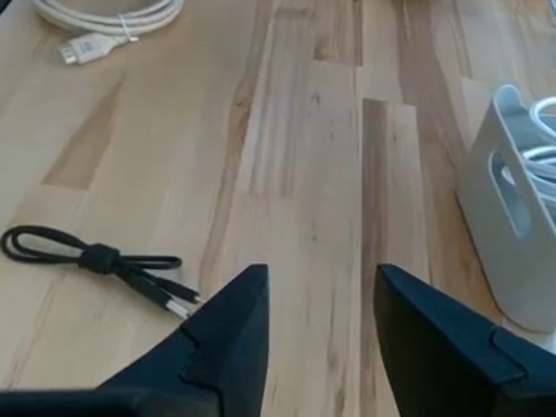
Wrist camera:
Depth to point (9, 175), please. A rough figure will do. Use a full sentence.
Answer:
From where the picture was taken, point (9, 175) is about 32 centimeters away.
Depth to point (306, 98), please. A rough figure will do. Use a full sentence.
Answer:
From where the picture was taken, point (306, 98) is about 40 centimeters away.
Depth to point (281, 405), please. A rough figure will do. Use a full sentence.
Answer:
From where the picture was taken, point (281, 405) is about 26 centimeters away.
